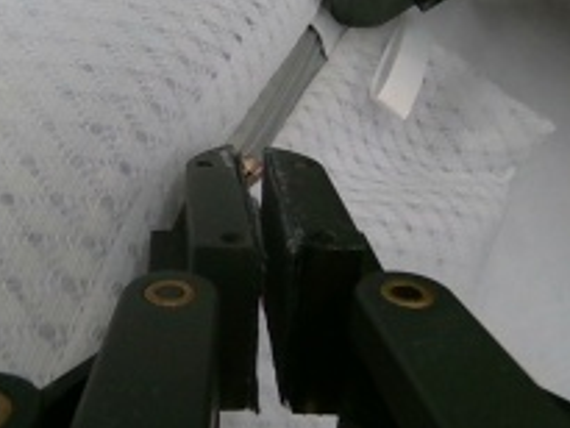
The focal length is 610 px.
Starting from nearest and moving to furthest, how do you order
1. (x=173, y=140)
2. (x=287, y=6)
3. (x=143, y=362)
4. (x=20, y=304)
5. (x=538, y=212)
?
(x=143, y=362)
(x=20, y=304)
(x=173, y=140)
(x=287, y=6)
(x=538, y=212)

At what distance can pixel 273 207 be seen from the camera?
9.6 centimetres

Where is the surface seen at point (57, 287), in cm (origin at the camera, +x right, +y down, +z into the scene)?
(-4.3, 1.4, 10.9)

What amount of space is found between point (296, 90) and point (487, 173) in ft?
0.241

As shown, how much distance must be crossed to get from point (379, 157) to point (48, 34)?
9.5cm

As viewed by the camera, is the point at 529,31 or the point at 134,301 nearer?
the point at 134,301

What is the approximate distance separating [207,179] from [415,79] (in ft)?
0.341

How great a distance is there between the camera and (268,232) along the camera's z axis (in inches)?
3.80

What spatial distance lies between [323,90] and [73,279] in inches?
3.43

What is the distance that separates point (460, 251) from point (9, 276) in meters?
0.128

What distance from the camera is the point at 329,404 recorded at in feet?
0.279

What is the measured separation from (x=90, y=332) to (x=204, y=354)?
0.186 ft

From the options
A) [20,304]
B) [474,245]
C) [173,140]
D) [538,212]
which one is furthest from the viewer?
[538,212]

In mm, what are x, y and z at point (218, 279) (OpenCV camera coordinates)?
(-9, 9, 81)

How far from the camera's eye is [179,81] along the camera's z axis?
13.5cm

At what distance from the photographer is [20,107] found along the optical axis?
0.110 m

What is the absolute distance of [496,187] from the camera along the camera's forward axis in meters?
0.200

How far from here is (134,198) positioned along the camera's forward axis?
12.2 cm

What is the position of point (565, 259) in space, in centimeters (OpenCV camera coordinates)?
(9.6, 1.6, 22.7)

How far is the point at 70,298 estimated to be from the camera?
11.0 centimetres

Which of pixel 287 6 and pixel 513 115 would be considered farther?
pixel 513 115

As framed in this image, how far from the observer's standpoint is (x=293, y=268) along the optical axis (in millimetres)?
81

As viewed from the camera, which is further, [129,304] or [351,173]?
[351,173]
